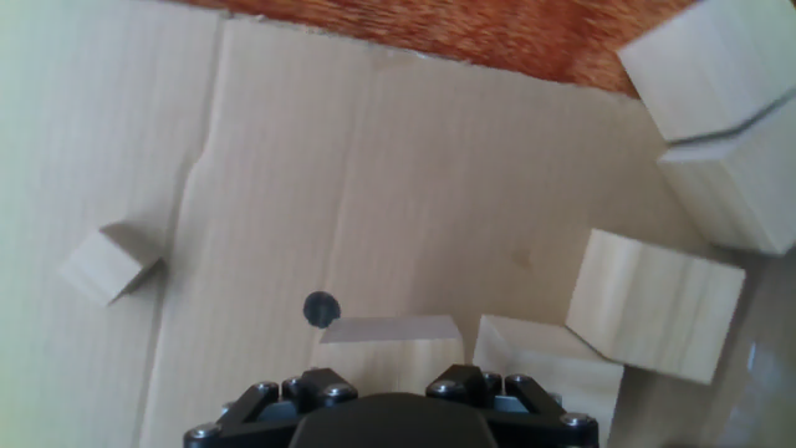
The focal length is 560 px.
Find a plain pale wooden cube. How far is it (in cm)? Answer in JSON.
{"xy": [535, 349], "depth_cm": 28.9}
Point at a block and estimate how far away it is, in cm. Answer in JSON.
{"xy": [709, 64], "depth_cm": 28.0}
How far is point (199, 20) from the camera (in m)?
0.308
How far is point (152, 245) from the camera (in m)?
0.315
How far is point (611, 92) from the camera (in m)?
0.333
